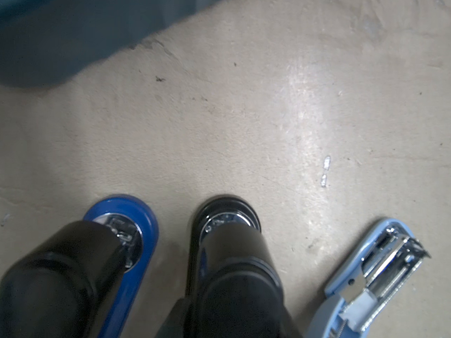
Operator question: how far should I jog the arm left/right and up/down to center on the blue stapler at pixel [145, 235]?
40 mm left; 10 mm up
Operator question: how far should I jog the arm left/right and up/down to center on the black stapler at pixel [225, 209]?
0 mm left; 19 mm up
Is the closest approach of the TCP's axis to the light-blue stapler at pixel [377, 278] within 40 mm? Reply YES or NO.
NO
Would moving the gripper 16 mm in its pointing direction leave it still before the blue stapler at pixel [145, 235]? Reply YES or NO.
YES
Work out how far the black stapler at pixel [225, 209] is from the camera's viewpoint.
about 121 mm
